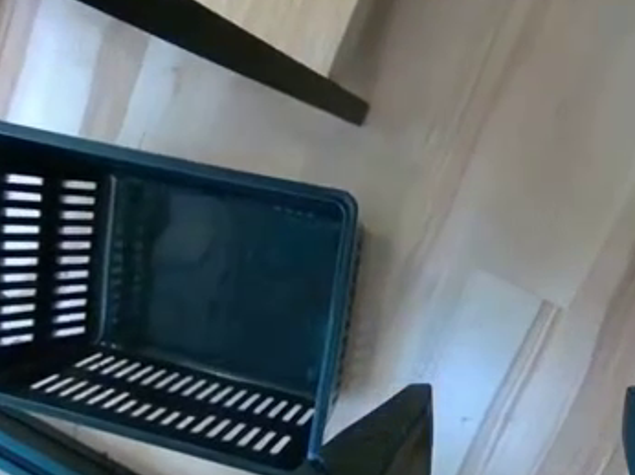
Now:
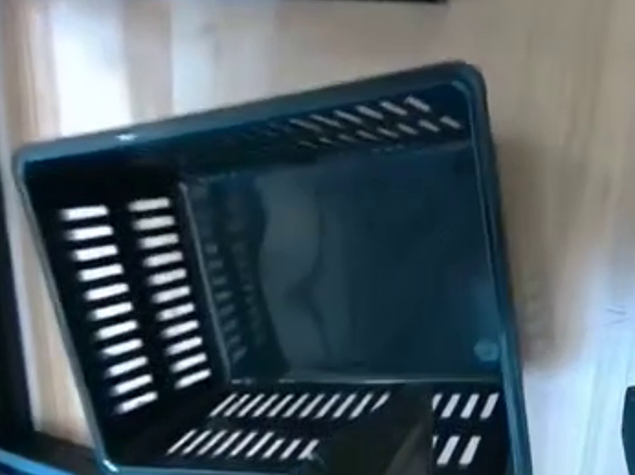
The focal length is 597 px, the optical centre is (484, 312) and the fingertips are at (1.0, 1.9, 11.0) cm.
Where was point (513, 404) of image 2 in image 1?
[318, 420]
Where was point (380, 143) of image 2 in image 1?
[282, 205]
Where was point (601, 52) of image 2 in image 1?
[453, 197]
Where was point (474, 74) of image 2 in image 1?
[352, 202]
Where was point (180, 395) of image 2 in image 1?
[53, 342]
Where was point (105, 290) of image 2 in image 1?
[19, 244]
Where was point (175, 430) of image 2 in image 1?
[41, 370]
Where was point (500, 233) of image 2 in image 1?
[345, 301]
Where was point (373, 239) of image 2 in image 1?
[252, 268]
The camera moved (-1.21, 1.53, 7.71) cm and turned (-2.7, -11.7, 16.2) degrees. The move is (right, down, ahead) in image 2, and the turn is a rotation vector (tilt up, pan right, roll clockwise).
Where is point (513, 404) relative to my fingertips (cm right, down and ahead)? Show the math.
In image 1: (318, 420)
Lens distortion: small
Corrected for the turn = (318, 420) rotated by (2.7, 11.7, -16.2) degrees = (474, 412)
Shift in x = 474 - 513 = -39 px
Pixels from centre = 474 - 484 = -10 px
Depth = (focal length * move right - pixels from centre * move ahead) / shift = (597 * (-1.21) - (-10) * 7.71) / (-39) = (-722.37 - (-77.1)) / (-39) = -645.27 / (-39) = 16.5 cm
Right of the camera = (x - centre x) * depth / focal length = (513 - 484) * 16.5 / 597 = 0.8 cm
Down from the camera = (y - centre y) * depth / focal length = (404 - 312) * 16.5 / 597 = 2.5 cm
From the fingertips = (right, down, depth) - fingertips = (0.8, 2.5, 16.5) - (1.0, 1.9, 11.0) = (-0.2, 0.6, 5.5) cm
Would closing now pinch that exact spot? no
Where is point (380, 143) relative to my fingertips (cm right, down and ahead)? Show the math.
In image 1: (282, 205)
Lens distortion: small
Corrected for the turn = (282, 205) rotated by (2.7, 11.7, -16.2) degrees = (384, 224)
Shift in y = 224 - 143 = 81 px
Pixels from centre = 224 - 312 = -88 px
Depth = (focal length * move down - pixels from centre * move ahead) / shift = (597 * 1.53 - (-88) * 7.71) / 81 = (913.41 - (-678.48)) / 81 = 1591.89 / 81 = 19.7 cm
Right of the camera = (x - centre x) * depth / focal length = (380 - 484) * 19.7 / 597 = -3.4 cm
Down from the camera = (y - centre y) * depth / focal length = (143 - 312) * 19.7 / 597 = -5.6 cm
From the fingertips = (right, down, depth) - fingertips = (-3.4, -5.6, 19.7) - (1.0, 1.9, 11.0) = (-4.4, -7.5, 8.7) cm
Would closing now pinch that exact spot? no
